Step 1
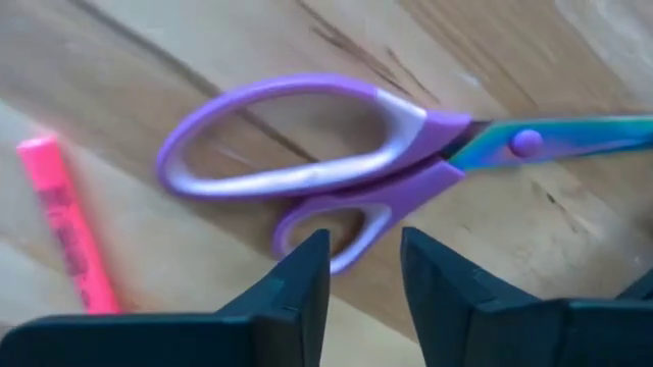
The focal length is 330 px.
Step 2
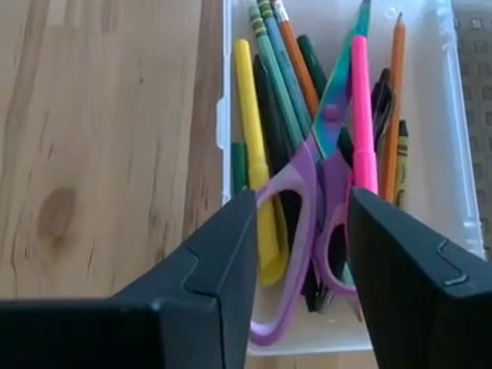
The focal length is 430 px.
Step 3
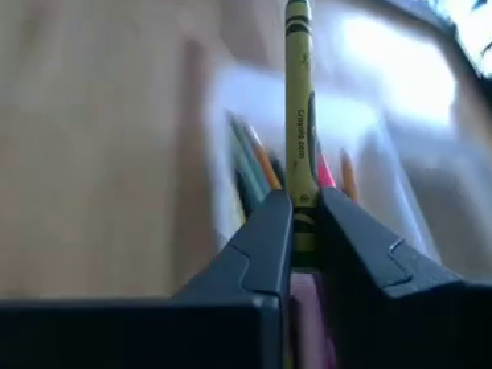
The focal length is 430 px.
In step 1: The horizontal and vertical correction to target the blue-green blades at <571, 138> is eight centimetres right and three centimetres up.
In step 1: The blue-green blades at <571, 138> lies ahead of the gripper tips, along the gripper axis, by two centimetres.
